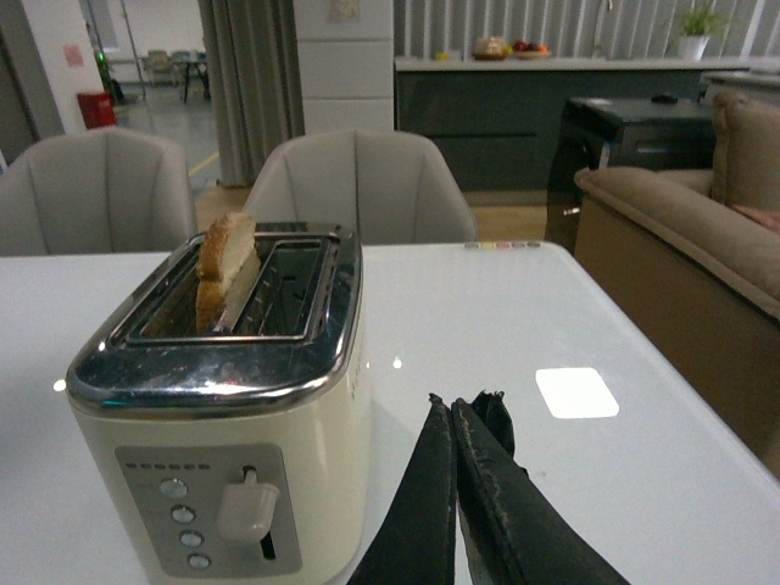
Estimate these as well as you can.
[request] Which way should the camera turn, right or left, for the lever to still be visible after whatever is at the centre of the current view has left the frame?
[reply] Left
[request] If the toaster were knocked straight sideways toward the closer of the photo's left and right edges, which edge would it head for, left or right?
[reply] Left
